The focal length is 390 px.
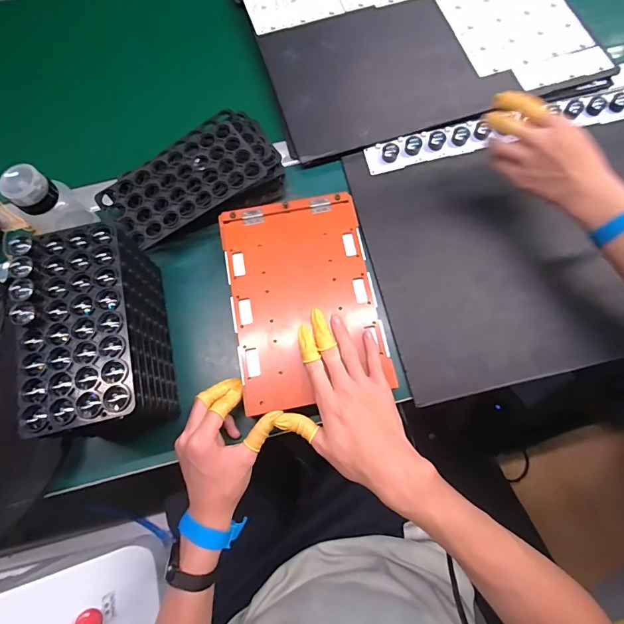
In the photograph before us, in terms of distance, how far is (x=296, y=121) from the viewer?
560 mm

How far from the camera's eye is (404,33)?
58.5cm

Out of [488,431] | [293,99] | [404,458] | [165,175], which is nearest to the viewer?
[404,458]

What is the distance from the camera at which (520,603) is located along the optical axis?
34.6 cm

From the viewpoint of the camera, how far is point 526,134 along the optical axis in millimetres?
421

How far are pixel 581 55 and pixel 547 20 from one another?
78mm

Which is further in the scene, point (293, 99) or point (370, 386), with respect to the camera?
point (293, 99)

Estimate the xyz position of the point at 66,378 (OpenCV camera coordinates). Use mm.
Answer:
(-221, 59, 350)

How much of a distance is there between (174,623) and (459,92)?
2.391 ft

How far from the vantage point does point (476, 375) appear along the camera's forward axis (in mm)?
457

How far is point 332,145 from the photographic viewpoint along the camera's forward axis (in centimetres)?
54.5

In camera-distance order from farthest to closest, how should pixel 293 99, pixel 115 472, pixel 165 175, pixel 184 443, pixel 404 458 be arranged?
1. pixel 293 99
2. pixel 165 175
3. pixel 115 472
4. pixel 184 443
5. pixel 404 458

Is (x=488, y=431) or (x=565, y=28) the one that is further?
(x=488, y=431)

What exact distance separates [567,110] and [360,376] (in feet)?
1.60

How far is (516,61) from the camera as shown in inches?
22.28

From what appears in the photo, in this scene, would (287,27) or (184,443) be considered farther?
(287,27)

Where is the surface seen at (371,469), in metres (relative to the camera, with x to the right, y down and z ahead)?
(0.055, 0.147, 0.362)

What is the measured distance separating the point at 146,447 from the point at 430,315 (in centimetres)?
37.5

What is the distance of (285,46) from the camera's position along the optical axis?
0.59 m

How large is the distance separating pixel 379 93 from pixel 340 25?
13.7 centimetres

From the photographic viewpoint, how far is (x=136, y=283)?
421 millimetres

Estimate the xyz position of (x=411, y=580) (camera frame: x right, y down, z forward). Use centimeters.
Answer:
(11.6, 31.2, 45.2)

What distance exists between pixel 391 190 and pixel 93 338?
1.319 ft
